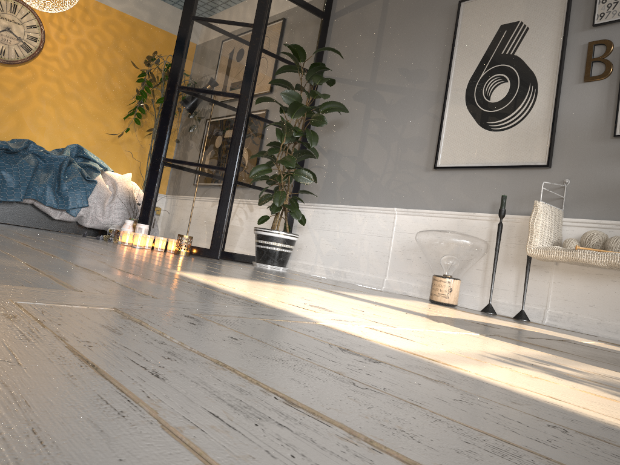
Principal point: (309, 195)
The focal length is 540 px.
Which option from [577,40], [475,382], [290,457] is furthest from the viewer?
[577,40]

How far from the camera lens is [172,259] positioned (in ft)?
9.62

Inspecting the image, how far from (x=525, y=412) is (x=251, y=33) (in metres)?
3.70

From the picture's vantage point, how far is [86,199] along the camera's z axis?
3943 millimetres

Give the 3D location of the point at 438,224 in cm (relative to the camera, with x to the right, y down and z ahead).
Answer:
(87, 20, 361)

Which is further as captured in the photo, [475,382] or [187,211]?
[187,211]

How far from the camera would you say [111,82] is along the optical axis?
6.36 metres

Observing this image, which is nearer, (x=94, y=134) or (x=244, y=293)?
(x=244, y=293)

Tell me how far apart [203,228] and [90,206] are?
2.94ft

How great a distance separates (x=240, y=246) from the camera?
14.6 ft

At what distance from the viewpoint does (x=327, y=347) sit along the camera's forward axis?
0.92 meters

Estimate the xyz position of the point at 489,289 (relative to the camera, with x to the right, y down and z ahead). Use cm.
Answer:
(109, 56, 324)

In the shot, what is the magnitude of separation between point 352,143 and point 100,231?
2.13 meters

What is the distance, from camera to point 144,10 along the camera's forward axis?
6598 mm

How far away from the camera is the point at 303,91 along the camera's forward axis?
4.45 m

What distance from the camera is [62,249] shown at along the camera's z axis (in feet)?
7.09

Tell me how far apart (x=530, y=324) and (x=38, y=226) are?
11.0 feet

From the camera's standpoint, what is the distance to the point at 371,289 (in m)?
3.59

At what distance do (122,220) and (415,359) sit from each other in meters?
3.57

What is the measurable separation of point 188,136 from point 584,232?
8.79 feet

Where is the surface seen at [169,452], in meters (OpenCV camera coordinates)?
(-0.09, 0.17, 0.36)

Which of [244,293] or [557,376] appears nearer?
[557,376]

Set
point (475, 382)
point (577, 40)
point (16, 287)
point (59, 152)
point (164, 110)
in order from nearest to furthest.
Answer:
point (475, 382), point (16, 287), point (577, 40), point (164, 110), point (59, 152)
